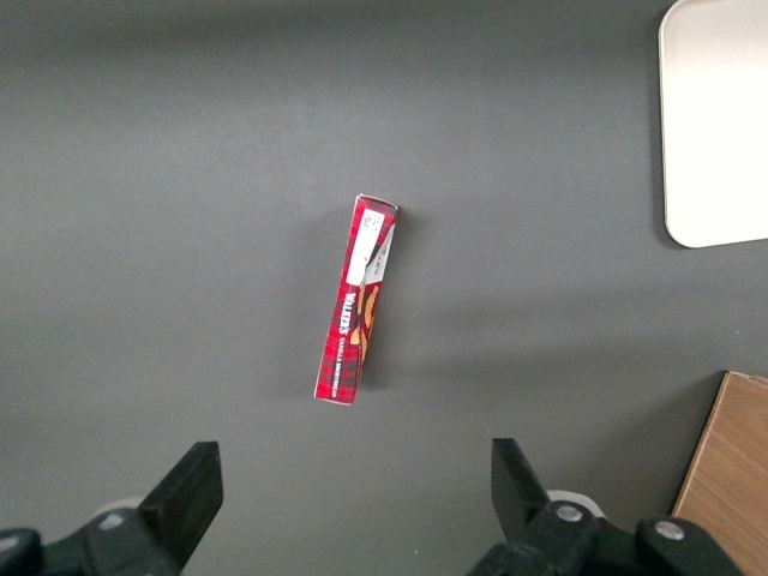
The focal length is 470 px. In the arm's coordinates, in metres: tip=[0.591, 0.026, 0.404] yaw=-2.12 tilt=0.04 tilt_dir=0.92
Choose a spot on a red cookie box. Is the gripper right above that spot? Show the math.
Red cookie box: at (358, 300)
Where the gripper would land: (389, 284)
Offset right in the image: about -0.031 m
Offset up in the image: about -0.010 m
Image right, in the arm's axes = (cos(yaw), sin(yaw)) = (cos(-2.12), sin(-2.12)) = (-0.522, -0.853)
Image up, in the arm's axes = (-sin(yaw), cos(yaw)) = (0.853, -0.522)
Move = offset right * image right + offset up * image up = -0.031 * (-0.522, -0.853) + (-0.010) * (0.853, -0.522) = (0.008, 0.032) m
New position = tip + move = (0.591, 0.026) + (0.008, 0.032) = (0.599, 0.058) m
Length of the move = sqrt(0.008^2 + 0.032^2) = 0.033 m
Lined up (within 0.02 m)? 0.033 >= 0.02, so no
